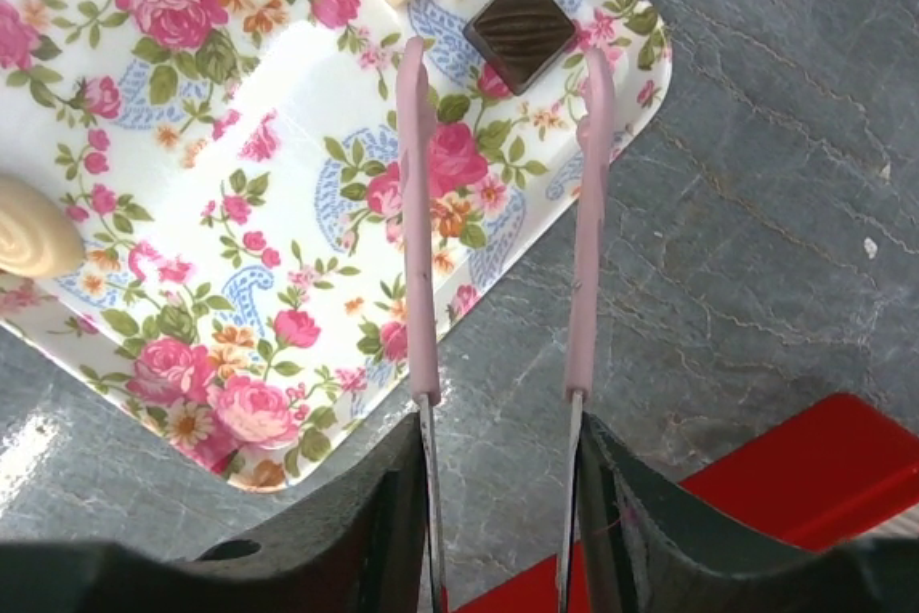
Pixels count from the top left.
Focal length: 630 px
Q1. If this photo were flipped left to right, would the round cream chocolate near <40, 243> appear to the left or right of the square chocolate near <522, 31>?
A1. right

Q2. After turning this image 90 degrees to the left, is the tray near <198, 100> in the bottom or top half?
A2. bottom

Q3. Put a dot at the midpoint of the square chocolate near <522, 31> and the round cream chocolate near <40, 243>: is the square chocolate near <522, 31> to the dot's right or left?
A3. right

